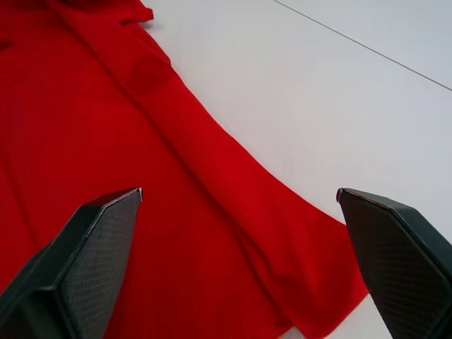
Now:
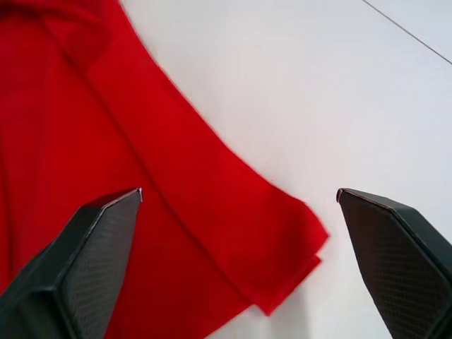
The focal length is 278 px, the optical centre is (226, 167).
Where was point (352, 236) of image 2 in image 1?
on the gripper
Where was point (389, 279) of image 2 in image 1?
on the gripper
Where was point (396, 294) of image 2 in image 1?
on the gripper
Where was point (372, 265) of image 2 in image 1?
on the gripper
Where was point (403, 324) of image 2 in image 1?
on the gripper
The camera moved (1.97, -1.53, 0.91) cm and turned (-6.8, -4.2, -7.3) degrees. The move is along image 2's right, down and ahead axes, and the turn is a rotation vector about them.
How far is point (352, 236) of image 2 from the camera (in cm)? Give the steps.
In image 1: it moves with the camera, so can't triangulate
Depth by eye ≈ 9.2 cm
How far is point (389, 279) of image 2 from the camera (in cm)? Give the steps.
In image 1: it moves with the camera, so can't triangulate
Depth by eye ≈ 7.0 cm
